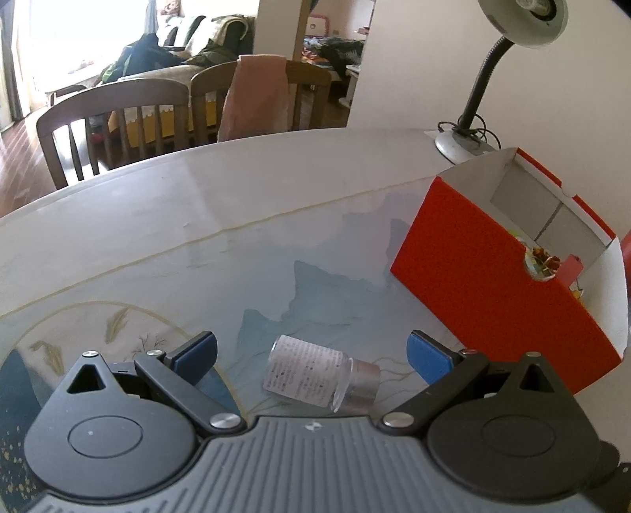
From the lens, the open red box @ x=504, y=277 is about eighteen centimetres away.
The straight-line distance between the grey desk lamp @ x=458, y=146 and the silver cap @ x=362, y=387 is fifty centimetres.
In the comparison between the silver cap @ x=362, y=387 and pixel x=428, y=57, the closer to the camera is the silver cap @ x=362, y=387.
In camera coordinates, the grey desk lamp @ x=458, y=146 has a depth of forty-eight centimetres.
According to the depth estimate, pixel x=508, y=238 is seventeen centimetres from the camera.
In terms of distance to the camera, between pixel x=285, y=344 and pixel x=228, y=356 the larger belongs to pixel x=228, y=356.
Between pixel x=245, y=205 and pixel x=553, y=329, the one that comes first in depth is pixel x=553, y=329.
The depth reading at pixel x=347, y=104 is two hundred eighty-one centimetres.
